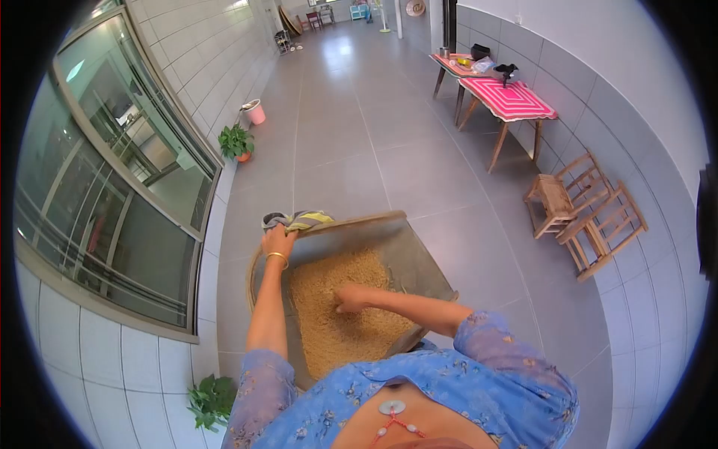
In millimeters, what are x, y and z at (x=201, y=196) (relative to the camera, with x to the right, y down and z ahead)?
(-1641, -262, 1887)

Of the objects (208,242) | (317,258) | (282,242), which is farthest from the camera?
(208,242)

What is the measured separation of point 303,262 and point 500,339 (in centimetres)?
61.2

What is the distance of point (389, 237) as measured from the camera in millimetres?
707

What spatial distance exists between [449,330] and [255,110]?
3.427m

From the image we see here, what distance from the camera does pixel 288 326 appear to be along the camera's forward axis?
23.44 inches

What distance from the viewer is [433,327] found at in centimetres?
38.4

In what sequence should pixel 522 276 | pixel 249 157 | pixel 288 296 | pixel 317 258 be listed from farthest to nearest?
pixel 249 157 → pixel 522 276 → pixel 317 258 → pixel 288 296

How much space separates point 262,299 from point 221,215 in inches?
76.49

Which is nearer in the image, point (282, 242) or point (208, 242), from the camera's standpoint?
point (282, 242)

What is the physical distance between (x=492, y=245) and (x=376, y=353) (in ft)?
4.423

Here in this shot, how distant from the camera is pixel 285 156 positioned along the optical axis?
232.2cm

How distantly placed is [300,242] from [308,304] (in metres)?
0.194

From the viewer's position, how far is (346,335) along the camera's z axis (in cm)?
60.4

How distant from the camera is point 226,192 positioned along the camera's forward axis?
2083 mm

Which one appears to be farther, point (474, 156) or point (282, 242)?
point (474, 156)

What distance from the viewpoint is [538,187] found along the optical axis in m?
1.421

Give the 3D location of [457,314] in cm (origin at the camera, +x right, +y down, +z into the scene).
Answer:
(16.6, 16.3, 36.6)

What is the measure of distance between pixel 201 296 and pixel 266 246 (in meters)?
1.448

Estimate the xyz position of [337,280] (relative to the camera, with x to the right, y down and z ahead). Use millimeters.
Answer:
(-85, 179, 697)

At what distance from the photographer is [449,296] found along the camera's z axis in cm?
54.5

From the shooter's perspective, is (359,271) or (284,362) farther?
(359,271)

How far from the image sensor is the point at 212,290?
61.11 inches
